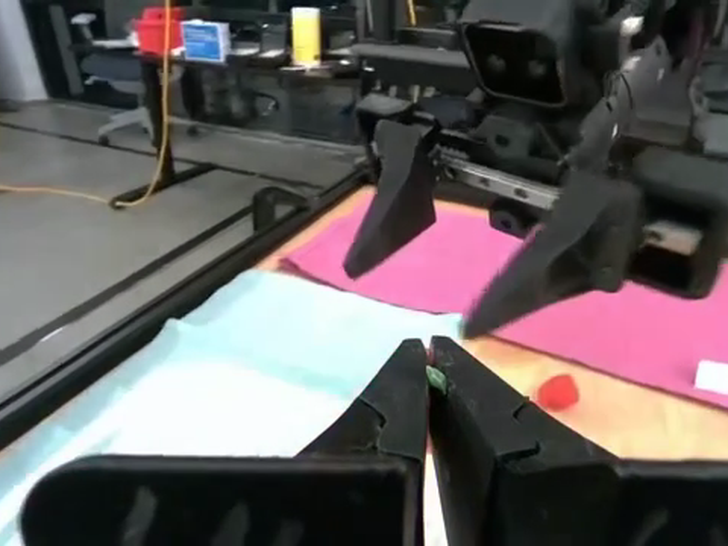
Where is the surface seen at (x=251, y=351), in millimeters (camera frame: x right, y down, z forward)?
(-88, 61, 386)

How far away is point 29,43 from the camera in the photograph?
4.071m

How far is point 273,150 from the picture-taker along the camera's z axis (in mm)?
3615

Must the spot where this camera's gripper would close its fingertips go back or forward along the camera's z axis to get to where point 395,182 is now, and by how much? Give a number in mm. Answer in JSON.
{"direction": "forward", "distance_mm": 118}

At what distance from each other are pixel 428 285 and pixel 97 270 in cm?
200.7

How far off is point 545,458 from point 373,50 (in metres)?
1.088

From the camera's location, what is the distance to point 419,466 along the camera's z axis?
0.060m

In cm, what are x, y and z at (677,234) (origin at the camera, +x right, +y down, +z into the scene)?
(12.6, -1.6, 19.1)

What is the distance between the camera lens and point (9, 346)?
5.382 ft

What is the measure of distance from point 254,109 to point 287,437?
3.828 meters

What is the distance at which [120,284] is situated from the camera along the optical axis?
196.6 cm

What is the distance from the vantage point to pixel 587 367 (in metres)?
0.383

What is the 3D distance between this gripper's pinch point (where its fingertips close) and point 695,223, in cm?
14.6

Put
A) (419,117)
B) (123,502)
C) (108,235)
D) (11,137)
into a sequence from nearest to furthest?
1. (123,502)
2. (419,117)
3. (108,235)
4. (11,137)

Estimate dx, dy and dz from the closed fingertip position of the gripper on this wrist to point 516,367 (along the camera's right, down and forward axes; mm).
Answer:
(106, 55, 273)

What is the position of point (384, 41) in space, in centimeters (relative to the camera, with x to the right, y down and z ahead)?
(4.5, -49.6, 105.2)

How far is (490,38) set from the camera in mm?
202

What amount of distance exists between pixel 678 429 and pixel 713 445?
0.072ft

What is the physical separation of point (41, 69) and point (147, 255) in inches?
121.71

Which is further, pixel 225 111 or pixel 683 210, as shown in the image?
pixel 225 111

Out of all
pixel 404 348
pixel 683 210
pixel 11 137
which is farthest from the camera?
pixel 11 137

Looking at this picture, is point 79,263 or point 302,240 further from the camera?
point 79,263

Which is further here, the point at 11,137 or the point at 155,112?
the point at 11,137

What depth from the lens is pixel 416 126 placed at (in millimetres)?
243

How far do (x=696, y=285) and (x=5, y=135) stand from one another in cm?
461.4

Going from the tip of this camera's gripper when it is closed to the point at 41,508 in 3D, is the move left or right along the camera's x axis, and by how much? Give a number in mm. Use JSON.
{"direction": "left", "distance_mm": 38}

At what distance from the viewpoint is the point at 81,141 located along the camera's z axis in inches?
143.54
